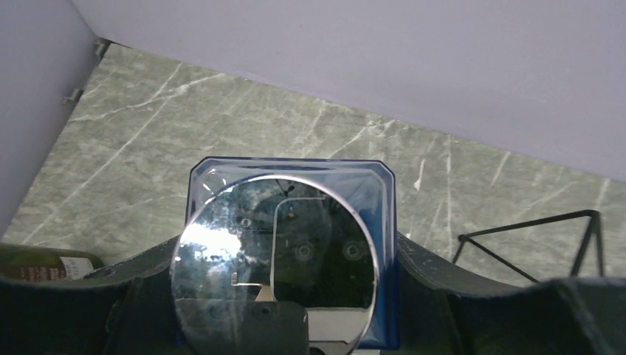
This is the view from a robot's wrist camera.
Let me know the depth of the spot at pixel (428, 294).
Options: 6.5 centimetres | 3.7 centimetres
6.5 centimetres
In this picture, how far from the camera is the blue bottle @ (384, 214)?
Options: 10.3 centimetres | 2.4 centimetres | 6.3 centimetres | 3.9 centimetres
10.3 centimetres
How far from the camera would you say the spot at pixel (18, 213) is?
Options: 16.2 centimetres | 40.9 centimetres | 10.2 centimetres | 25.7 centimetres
40.9 centimetres
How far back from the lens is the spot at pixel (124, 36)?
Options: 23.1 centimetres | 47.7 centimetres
47.7 centimetres
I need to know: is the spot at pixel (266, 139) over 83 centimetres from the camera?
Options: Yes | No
No
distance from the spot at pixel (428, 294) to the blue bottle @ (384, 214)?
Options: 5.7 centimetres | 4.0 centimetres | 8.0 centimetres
4.0 centimetres
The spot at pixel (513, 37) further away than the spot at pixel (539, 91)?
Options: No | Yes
No
